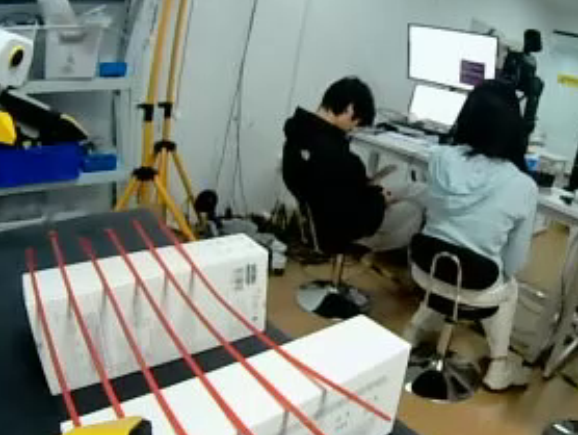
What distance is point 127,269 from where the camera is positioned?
1.427 ft

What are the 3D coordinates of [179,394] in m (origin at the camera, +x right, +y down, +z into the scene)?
(-0.080, 0.117, 0.279)

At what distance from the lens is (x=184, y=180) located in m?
2.376

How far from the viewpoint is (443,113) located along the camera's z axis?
2.492m

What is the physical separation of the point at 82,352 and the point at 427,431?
1.338 m

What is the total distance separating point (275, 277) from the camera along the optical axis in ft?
8.078

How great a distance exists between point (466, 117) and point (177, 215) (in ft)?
4.218

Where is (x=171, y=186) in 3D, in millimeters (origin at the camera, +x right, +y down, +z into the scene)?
(-757, -198, 2730)

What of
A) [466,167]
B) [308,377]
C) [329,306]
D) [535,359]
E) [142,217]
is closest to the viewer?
[308,377]

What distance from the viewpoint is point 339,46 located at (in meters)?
3.125

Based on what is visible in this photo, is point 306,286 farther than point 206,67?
No

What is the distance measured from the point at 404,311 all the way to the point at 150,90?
1641mm

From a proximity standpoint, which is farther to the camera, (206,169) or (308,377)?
(206,169)

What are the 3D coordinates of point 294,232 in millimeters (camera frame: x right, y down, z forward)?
(33, 95, 2904)

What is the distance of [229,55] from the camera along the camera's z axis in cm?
264.8

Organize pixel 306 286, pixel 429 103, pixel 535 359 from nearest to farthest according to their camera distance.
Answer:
1. pixel 535 359
2. pixel 306 286
3. pixel 429 103

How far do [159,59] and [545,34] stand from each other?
5392mm

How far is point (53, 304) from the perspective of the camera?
1.205 ft

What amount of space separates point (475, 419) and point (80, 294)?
1.519 meters

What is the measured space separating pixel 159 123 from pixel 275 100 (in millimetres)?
876

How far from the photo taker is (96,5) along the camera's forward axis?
1852mm

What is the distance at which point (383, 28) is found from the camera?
3312 millimetres
